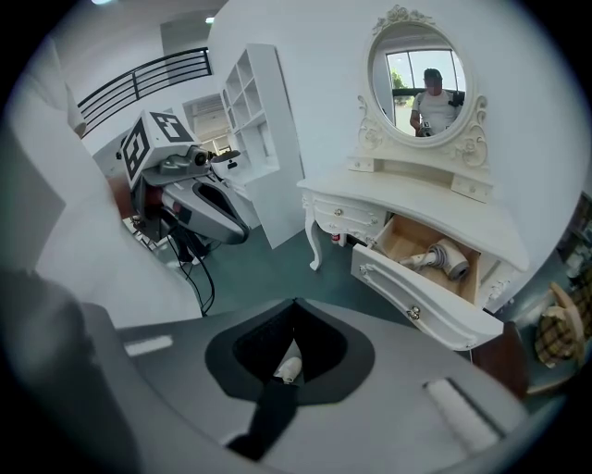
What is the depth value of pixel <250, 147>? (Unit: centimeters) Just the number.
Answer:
159.8
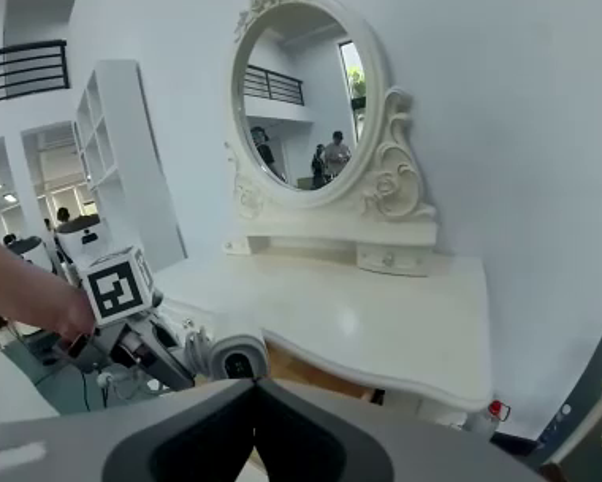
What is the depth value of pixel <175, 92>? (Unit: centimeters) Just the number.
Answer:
102.1
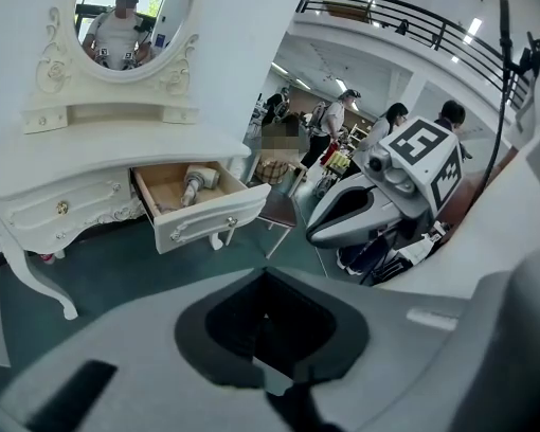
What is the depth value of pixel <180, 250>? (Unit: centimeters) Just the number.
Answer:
100.7
